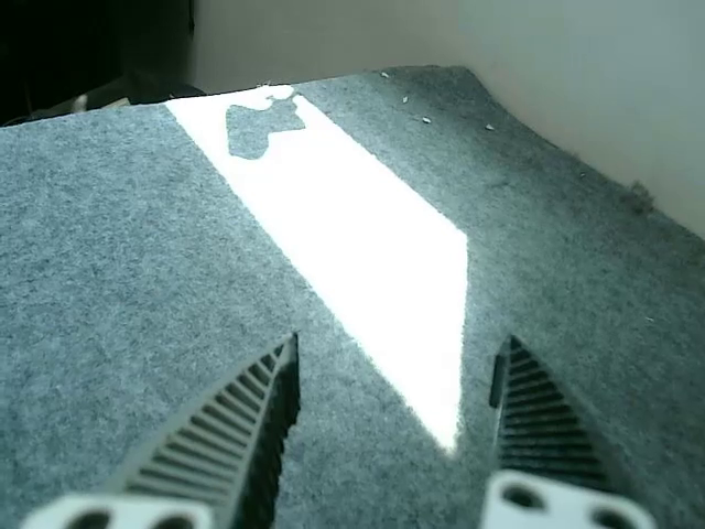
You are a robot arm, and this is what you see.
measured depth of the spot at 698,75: 40.8 centimetres
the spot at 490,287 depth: 34.7 centimetres
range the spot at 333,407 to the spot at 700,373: 24.5 centimetres
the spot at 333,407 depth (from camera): 25.8 centimetres
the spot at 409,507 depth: 22.9 centimetres
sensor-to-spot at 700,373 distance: 32.3 centimetres
